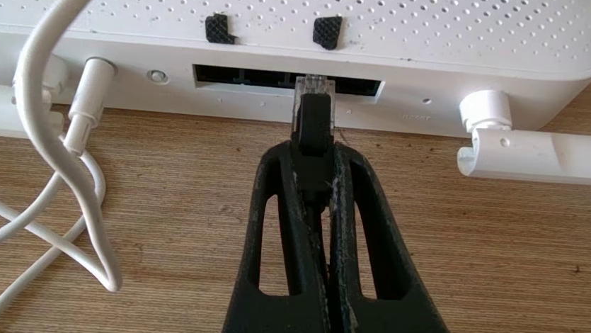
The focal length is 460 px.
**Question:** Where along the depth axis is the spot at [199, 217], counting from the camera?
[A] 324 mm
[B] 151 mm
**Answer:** [B]

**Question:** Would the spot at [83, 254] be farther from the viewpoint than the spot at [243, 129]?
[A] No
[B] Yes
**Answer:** [A]

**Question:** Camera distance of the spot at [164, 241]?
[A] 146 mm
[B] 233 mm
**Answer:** [A]

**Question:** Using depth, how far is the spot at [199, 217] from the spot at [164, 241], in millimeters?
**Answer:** 14 mm

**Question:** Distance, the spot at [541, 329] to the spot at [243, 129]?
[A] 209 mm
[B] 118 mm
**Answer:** [B]

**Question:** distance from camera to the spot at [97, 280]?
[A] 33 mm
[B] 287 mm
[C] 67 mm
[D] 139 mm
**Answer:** [D]

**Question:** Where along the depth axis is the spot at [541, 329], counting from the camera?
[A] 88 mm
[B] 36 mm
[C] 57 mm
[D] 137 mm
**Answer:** [D]

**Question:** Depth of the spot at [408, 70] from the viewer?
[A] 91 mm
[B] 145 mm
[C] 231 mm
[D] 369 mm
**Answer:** [B]

